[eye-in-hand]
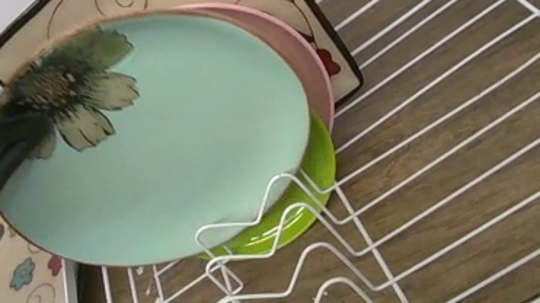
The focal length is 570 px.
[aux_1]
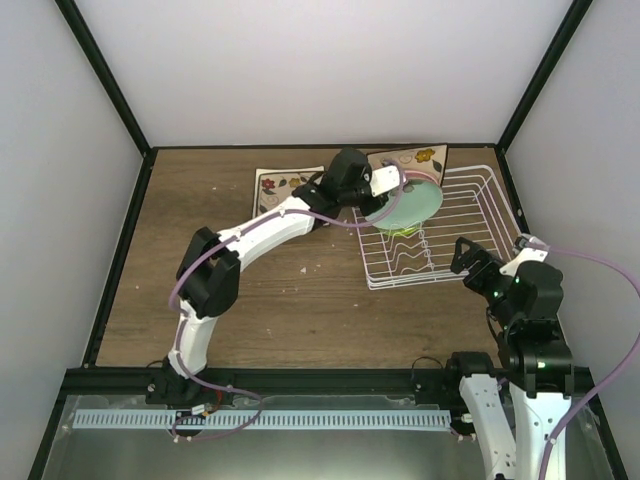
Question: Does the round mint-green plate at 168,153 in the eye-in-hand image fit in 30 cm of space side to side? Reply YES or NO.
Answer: YES.

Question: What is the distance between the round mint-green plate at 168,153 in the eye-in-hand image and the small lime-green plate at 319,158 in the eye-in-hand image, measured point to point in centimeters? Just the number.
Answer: 11.6

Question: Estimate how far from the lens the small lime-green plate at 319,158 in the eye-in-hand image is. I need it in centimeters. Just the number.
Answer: 41.2

